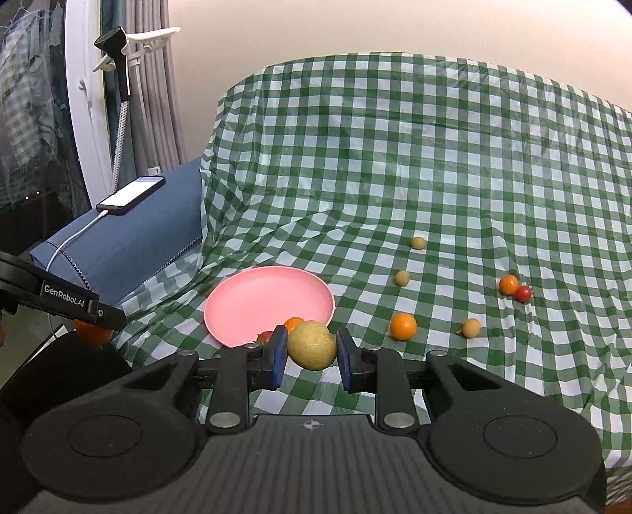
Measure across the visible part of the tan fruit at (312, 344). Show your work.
True size ≈ 2.3 cm
Endpoints: (312, 320), (312, 371)
Apparent size = 371 − 320 = 51 px
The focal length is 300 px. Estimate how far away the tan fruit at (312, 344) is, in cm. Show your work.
Distance = focal length × true size ÷ apparent size = 300 × 2.3 ÷ 51 = 13.5 cm
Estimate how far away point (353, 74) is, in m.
0.670
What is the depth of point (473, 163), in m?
0.629
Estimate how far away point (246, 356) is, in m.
0.093
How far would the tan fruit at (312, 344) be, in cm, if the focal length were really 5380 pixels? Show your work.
Distance = focal length × true size ÷ apparent size = 5380 × 2.3 ÷ 51 = 242.6 cm
